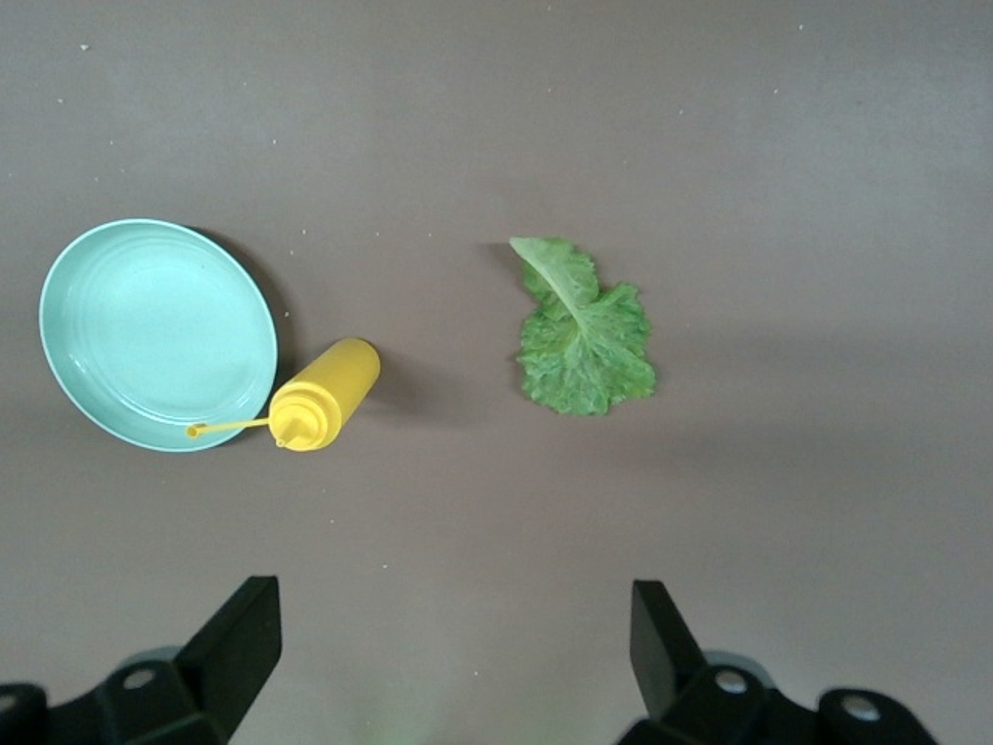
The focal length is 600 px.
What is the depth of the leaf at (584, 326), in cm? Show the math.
True span ≈ 13.8 cm
Opposite edges: (580, 251), (589, 412)
Span in pixels = √((589 − 580)² + (412 − 251)²) = 161 px
Distance from the camera = focal length × true span / span in pixels = 600 × 13.8 / 161 = 51.4 cm
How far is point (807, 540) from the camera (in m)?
0.559
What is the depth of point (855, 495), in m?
0.546
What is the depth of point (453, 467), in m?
0.549
